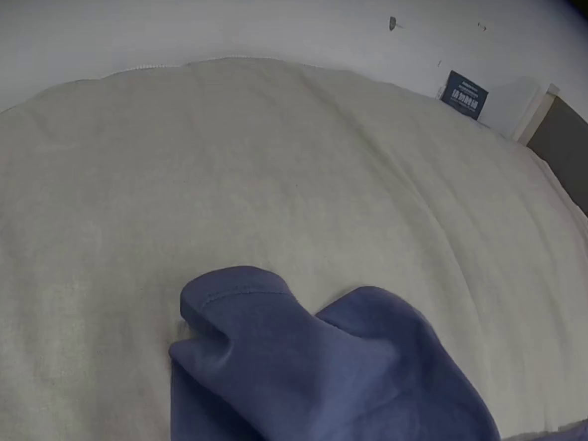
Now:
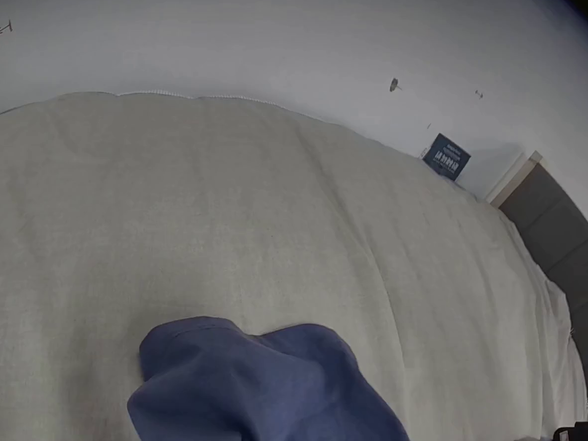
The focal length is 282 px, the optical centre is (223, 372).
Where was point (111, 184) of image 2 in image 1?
[95, 162]
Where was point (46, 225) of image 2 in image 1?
[26, 222]
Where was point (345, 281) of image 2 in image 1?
[397, 231]
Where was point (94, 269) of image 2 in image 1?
[80, 261]
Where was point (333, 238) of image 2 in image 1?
[371, 182]
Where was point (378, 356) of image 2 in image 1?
[451, 325]
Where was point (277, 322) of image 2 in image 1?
[321, 292]
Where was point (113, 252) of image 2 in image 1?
[101, 235]
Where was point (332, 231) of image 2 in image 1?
[369, 174]
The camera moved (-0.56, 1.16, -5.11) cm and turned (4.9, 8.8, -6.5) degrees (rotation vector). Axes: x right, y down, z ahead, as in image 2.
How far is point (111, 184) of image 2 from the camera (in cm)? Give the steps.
Match in image 1: (95, 162)
Lens distortion: too large to triangulate
Estimated depth ≈ 24.0 cm
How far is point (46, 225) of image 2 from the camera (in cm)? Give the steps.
Match in image 1: (26, 222)
Lens distortion: too large to triangulate
Estimated depth ≈ 20.8 cm
